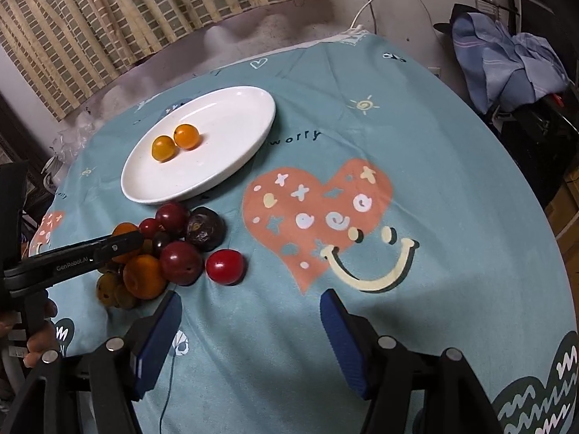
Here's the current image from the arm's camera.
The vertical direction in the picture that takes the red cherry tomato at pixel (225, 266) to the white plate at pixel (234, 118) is up.
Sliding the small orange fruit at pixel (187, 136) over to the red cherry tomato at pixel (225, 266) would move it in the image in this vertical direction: down.
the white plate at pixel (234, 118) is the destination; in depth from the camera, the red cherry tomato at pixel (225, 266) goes farther
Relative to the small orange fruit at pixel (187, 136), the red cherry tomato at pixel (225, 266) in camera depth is closer.
